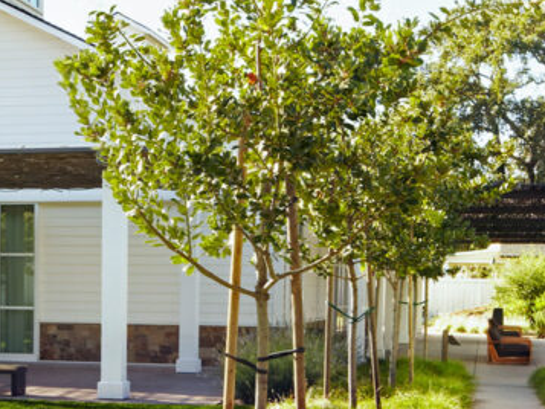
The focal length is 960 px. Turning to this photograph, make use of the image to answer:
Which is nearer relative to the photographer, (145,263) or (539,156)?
(145,263)

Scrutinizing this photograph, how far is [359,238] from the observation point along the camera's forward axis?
599cm

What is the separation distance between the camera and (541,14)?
6550 millimetres

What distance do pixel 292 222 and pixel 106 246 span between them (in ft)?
20.1

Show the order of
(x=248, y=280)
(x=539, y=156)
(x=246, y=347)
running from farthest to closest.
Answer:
(x=539, y=156)
(x=248, y=280)
(x=246, y=347)

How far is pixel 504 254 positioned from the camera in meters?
41.4

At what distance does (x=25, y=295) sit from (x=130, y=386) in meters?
4.31

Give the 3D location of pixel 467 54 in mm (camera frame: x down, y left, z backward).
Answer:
(-1389, -1790, -9187)

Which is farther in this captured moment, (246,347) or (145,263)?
(145,263)

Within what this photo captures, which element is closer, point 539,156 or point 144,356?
point 144,356

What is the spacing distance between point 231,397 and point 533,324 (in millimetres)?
23647

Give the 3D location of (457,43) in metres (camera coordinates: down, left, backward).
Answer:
(-1.53, -1.74, -9.42)

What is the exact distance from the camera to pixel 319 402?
31.3ft

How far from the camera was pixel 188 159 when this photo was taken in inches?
201

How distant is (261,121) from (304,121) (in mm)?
254

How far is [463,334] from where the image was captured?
28664mm

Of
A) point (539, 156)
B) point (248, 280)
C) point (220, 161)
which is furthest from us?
point (539, 156)

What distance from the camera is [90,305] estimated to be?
1704 cm

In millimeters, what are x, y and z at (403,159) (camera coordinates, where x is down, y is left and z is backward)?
(-361, -1048, -7925)

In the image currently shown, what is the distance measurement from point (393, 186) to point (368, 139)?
6.51 feet

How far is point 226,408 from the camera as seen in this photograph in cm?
602

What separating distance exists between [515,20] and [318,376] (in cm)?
647

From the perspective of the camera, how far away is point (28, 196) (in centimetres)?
1667
